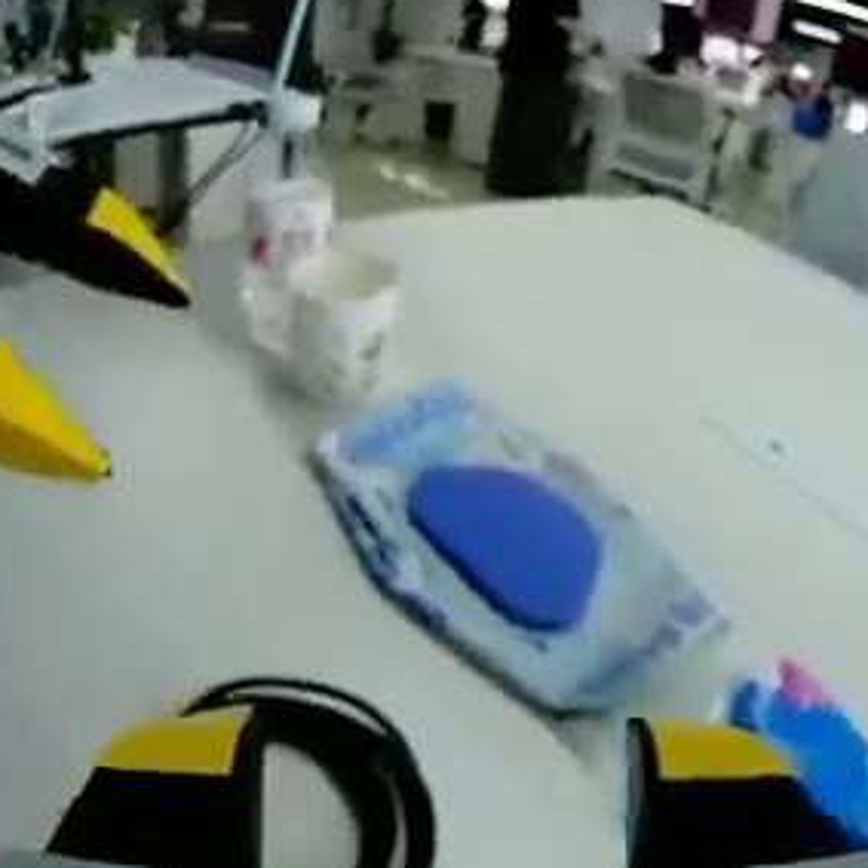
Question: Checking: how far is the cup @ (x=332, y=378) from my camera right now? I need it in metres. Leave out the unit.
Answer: 0.380

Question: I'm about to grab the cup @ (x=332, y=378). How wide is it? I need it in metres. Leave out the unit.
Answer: 0.058

